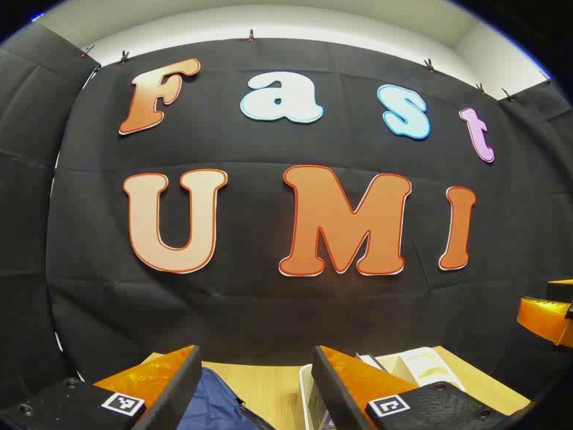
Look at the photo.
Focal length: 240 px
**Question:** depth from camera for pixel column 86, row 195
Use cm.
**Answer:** 57.0 centimeters

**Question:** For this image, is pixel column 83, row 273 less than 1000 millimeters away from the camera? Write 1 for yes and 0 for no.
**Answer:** 1

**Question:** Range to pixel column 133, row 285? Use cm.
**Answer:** 58.0 centimeters

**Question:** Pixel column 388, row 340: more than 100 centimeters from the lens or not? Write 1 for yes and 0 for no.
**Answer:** 0

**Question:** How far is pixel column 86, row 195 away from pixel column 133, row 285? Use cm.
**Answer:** 38.0 centimeters

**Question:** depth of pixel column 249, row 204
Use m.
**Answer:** 0.638 meters

